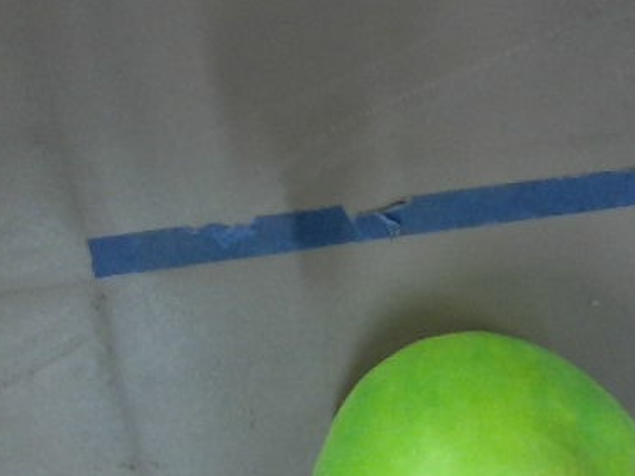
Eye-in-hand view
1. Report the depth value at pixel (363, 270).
Around 19.0 centimetres
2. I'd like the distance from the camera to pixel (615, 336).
Around 19.9 centimetres
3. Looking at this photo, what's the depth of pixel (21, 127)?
Around 17.6 centimetres
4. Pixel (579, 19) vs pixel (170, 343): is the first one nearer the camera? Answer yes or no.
Yes
